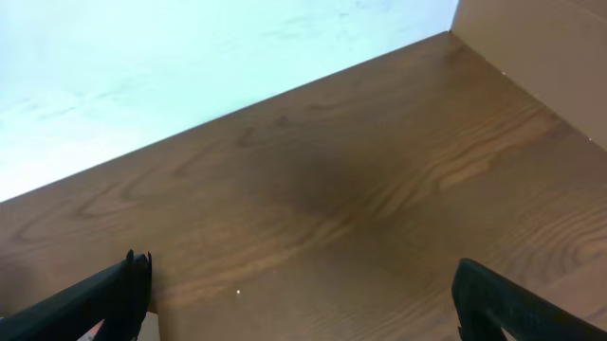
- How much distance separates the camera from the surface at column 267, row 286?
- approximately 457 mm
- Range to the surface at column 216, row 244?
- approximately 505 mm
- Work out how far the surface at column 303, row 36 is from the camera's viewpoint.
- approximately 611 mm
- Tell me the distance from the viewpoint to the surface at column 170, row 26.
- approximately 505 mm
- Which object lies further away from the lens, the surface at column 127, row 191 or the surface at column 187, row 310?
- the surface at column 127, row 191
- In the actual world, the surface at column 216, row 244 is how far from the surface at column 267, row 286?
- approximately 113 mm
